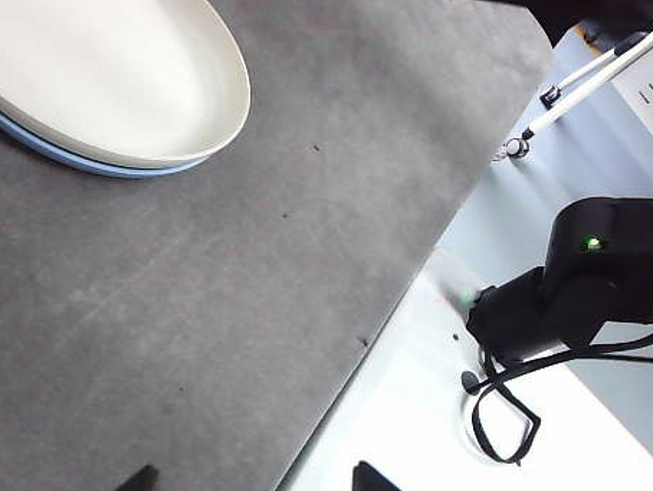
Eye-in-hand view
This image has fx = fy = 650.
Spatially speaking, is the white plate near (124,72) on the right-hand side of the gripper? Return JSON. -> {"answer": false}
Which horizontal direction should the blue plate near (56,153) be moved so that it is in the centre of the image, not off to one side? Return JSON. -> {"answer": "right"}
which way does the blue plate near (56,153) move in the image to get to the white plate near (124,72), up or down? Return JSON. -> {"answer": "up"}
